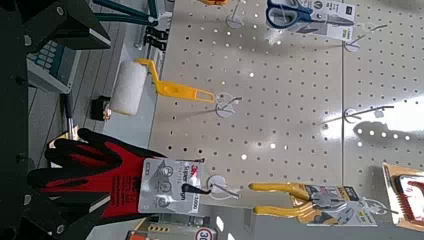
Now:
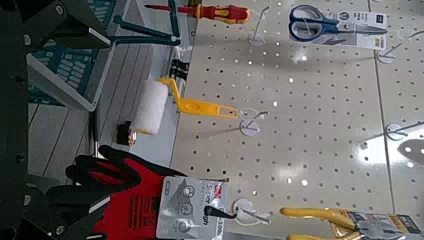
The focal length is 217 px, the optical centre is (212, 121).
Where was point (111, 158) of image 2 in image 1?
[91, 142]
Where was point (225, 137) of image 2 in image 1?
[201, 118]
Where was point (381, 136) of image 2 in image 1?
[340, 119]
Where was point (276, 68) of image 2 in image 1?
[252, 52]
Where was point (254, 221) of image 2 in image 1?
[226, 196]
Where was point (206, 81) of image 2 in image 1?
[184, 62]
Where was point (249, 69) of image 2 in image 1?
[226, 51]
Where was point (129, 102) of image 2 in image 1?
[102, 76]
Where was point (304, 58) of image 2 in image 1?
[279, 42]
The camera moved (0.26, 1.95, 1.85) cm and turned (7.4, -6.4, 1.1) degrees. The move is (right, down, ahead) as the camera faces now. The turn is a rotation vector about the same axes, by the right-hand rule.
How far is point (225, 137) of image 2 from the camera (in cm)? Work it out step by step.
Match in image 1: (201, 118)
Lens distortion: small
With the camera's turn undone = (201, 118) rotated by (-7.4, 6.4, -1.1) degrees = (226, 146)
Disparity in y = 146 - 137 = 9 px, too small to triangulate
Estimated depth ≈ 40.5 cm
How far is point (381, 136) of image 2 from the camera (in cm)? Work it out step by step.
Match in image 1: (340, 119)
Lens distortion: small
With the camera's turn undone = (340, 119) rotated by (-7.4, 6.4, -1.1) degrees = (376, 145)
Disparity in y = 145 - 136 = 9 px, too small to triangulate
Estimated depth ≈ 41.2 cm
